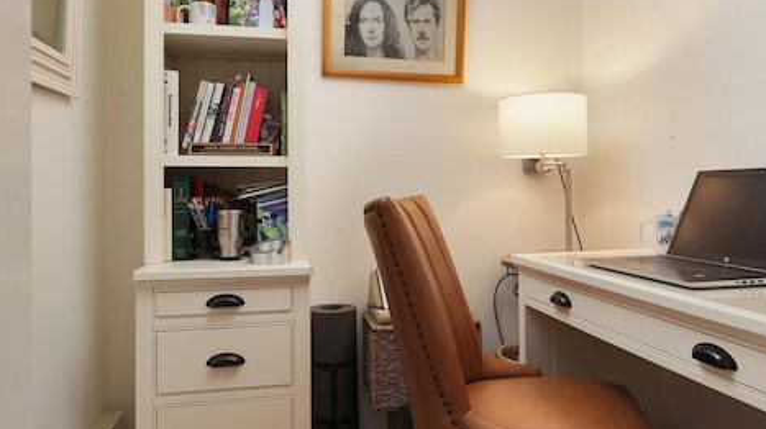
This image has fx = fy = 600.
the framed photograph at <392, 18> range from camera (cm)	176.7
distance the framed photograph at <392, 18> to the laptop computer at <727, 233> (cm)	106.0
